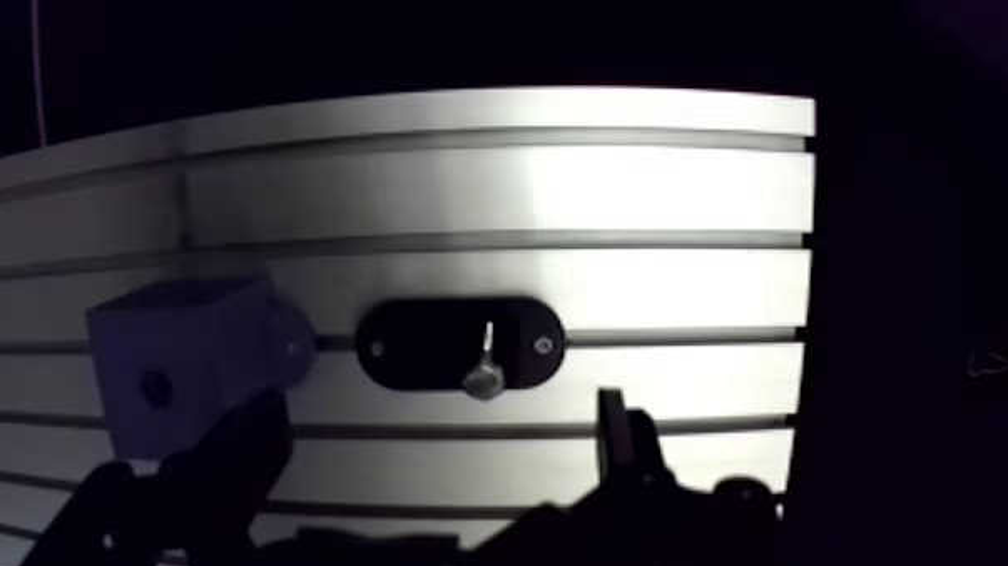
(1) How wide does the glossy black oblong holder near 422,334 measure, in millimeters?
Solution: 43
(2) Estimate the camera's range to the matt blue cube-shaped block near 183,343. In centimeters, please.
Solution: 24.2
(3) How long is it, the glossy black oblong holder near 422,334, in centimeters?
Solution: 10.3
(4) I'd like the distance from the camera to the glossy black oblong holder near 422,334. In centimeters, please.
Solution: 30.5
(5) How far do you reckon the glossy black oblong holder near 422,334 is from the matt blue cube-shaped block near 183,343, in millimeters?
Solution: 115
